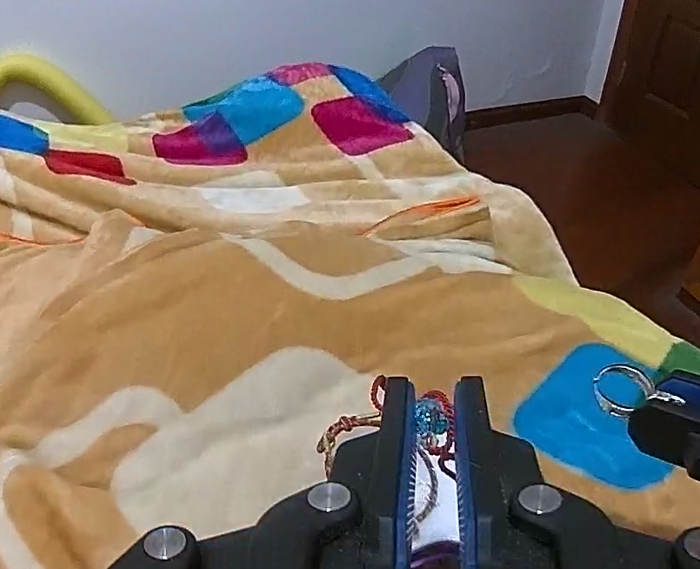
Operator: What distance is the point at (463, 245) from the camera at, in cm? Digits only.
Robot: 47.8
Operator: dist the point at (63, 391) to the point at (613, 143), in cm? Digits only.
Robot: 208.1
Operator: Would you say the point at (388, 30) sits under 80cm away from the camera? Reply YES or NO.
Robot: NO
